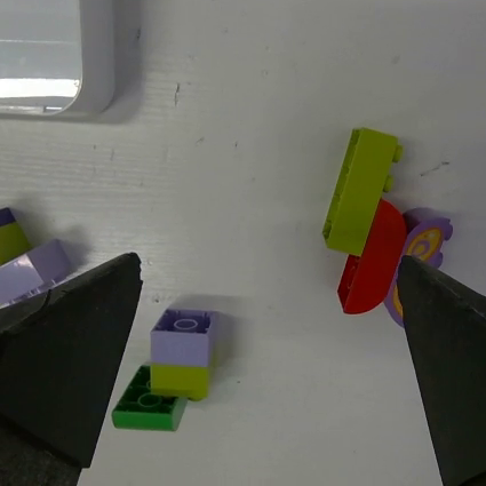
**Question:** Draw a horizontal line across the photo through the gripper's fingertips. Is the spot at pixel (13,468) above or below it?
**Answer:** In the photo, the spot at pixel (13,468) is below the gripper's fingertips.

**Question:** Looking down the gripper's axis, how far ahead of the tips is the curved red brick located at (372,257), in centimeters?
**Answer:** Estimated 4.9 cm.

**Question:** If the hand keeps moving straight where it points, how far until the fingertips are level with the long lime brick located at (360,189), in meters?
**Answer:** It's 0.071 m.

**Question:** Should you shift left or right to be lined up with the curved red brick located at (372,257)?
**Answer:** Pretty sure it's right.

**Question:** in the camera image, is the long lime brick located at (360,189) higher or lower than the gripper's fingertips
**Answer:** The long lime brick located at (360,189) is higher in the camera image.

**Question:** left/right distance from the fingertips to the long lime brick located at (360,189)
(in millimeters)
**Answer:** Approximately 44 mm to the right.

